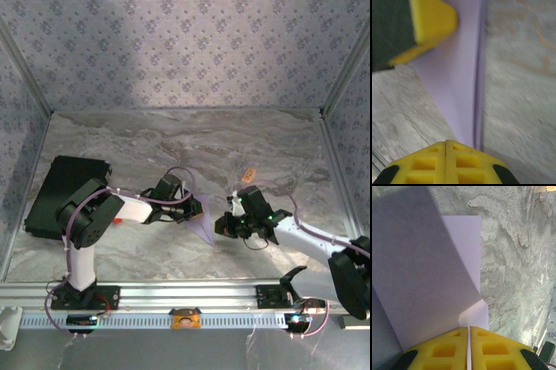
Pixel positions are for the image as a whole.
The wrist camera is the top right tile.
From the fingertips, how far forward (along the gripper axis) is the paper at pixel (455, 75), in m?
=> 0.061 metres
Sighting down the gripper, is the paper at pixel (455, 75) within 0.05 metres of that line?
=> yes
